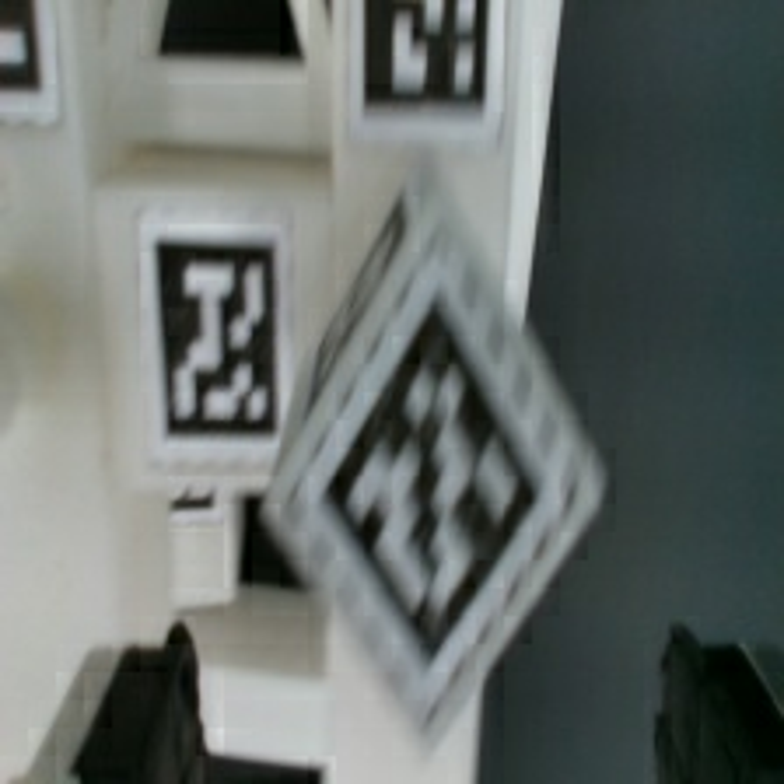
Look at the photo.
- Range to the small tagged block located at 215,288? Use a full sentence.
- Looking through the camera, the small tagged block located at 215,288 is about 0.098 metres away.
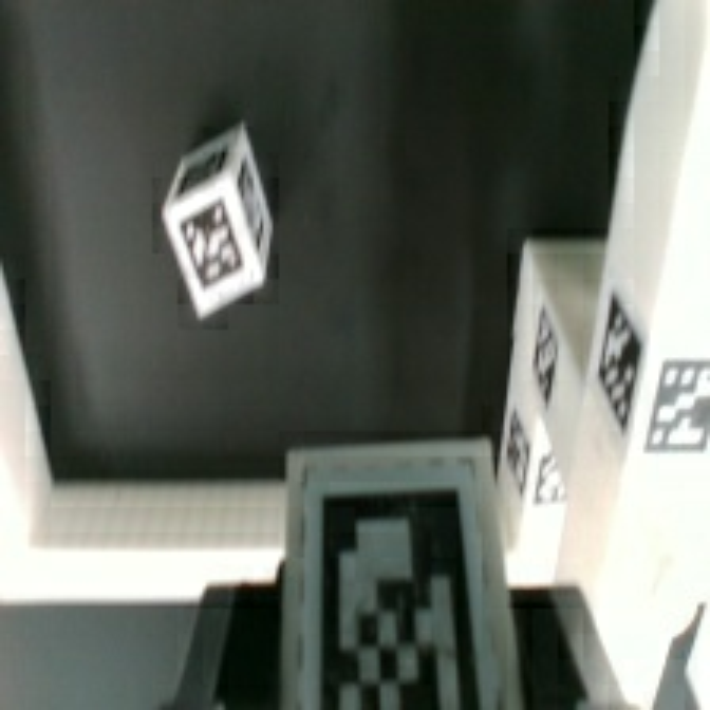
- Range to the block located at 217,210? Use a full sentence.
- Looking through the camera, the block located at 217,210 is about 0.202 metres away.
